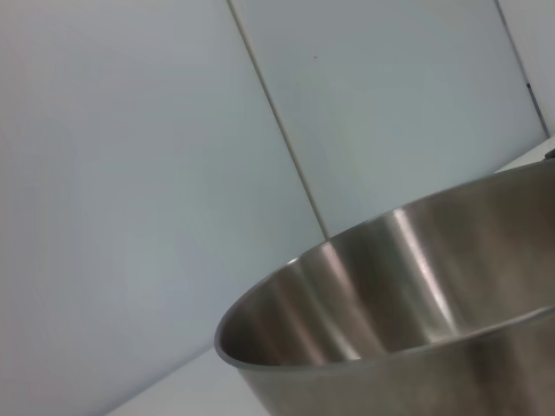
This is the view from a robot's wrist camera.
In this picture, how far from the camera is point x=258, y=313?
Roughly 0.358 m from the viewpoint.
Out of point x=405, y=323 and point x=243, y=37, which one is the farther away?
Point x=243, y=37 is further.
Say which is more distant from the camera: the outer wall at pixel x=424, y=402 or point x=254, y=381.
Point x=254, y=381, I'd say.
